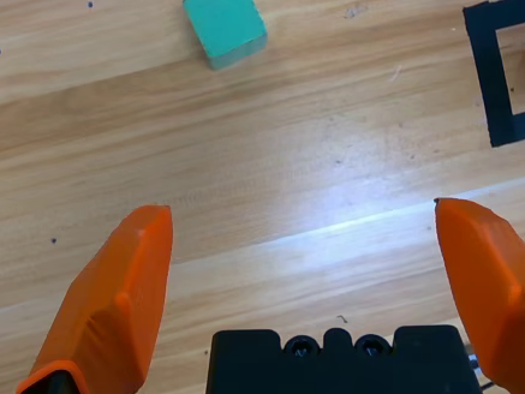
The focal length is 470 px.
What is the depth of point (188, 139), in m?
0.335
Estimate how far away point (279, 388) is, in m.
0.071
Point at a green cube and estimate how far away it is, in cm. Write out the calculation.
Pixel: (225, 19)
Edges: (196, 37), (258, 7)
Size in pixels = √((258 − 196)² + (37 − 7)²) = 69 px
Actual size ≈ 4.2 cm
Distance from the camera = focal length × actual size ÷ size in pixels = 470 × 4.2 ÷ 69 = 28.6 cm
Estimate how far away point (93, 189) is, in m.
0.334
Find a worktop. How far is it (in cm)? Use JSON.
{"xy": [290, 178], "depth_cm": 34.1}
